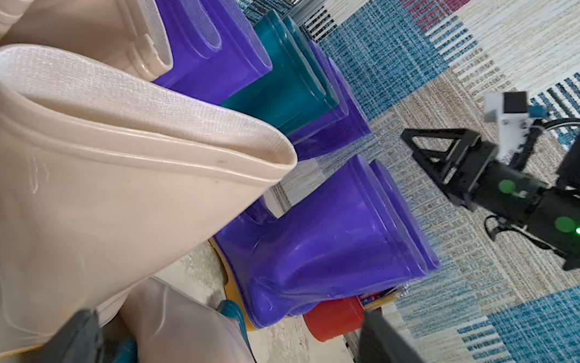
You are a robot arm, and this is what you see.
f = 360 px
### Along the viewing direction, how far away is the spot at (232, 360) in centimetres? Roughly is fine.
About 33 centimeters.

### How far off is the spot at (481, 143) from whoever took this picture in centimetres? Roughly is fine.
About 48 centimeters.

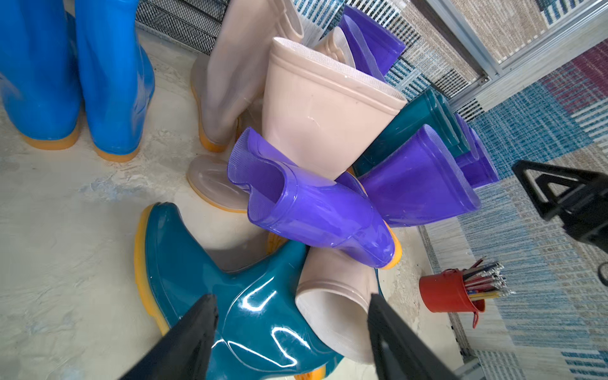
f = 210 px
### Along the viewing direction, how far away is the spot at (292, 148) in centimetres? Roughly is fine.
About 30 centimeters.

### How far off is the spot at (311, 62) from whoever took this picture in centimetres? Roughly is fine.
About 23 centimeters.

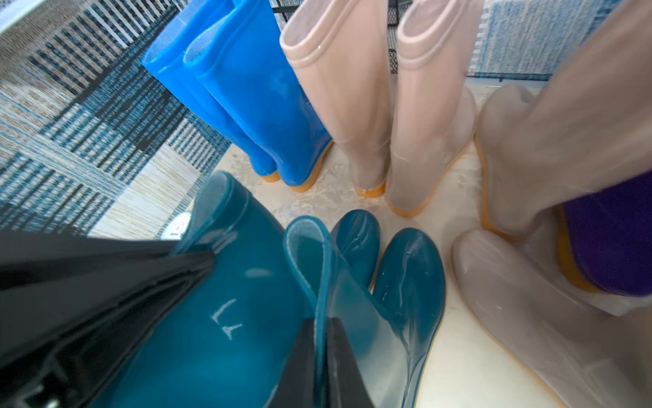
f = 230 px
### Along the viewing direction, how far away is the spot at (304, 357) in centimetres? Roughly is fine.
About 7 centimeters.

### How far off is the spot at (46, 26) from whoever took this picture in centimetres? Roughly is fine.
About 33 centimeters.

